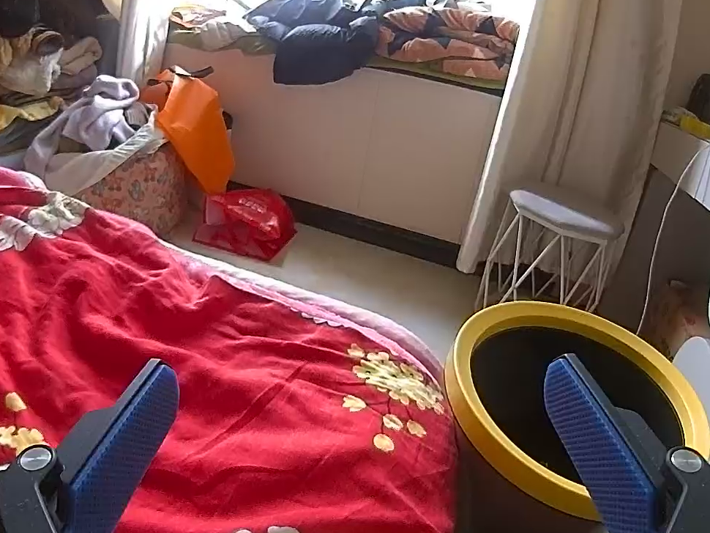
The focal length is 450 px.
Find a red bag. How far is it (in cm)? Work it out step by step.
Position in the image: (252, 224)
Edge pixels: (203, 207), (294, 233)
Size in pixels = √((294 − 203)² + (233 − 207)²) = 95 px
Physical size ≈ 34.5 cm
Depth = focal length × physical size / size in pixels = 450 × 34.5 / 95 = 163.4 cm
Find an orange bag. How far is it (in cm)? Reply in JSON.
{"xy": [191, 119], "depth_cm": 141.7}
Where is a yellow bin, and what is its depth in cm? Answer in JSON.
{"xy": [528, 519], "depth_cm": 28.2}
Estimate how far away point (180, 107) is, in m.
1.386
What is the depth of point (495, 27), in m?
1.299
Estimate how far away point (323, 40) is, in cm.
141.5
